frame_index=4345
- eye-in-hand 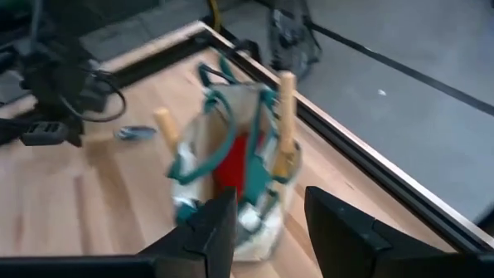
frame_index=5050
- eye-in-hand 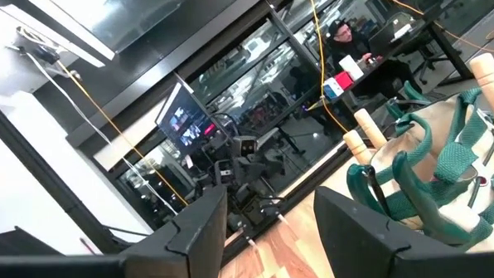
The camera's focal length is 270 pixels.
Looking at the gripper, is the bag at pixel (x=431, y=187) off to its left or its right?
right

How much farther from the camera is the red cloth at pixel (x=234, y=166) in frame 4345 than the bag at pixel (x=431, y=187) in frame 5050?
5.9 inches

